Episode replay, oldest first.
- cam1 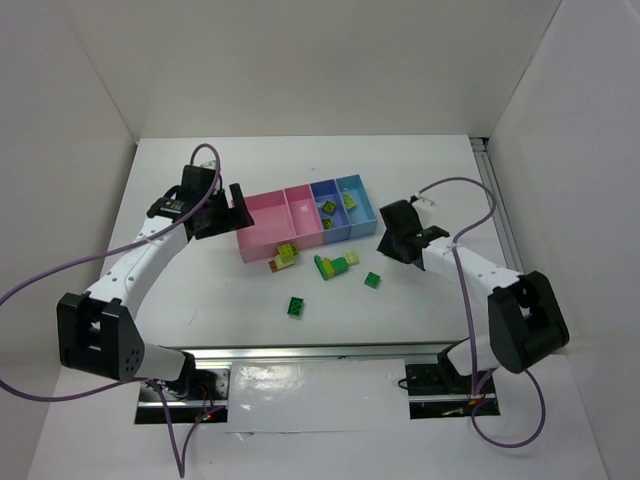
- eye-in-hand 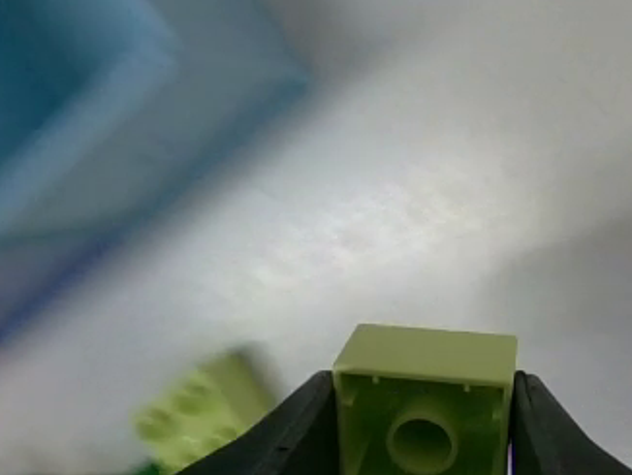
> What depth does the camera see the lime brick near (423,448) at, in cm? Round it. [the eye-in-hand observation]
14 cm
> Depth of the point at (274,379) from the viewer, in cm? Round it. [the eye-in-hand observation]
24 cm
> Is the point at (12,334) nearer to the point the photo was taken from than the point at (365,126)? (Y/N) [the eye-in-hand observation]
N
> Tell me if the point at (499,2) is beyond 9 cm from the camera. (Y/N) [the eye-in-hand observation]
Y
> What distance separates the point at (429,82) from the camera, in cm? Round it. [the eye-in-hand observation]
21 cm
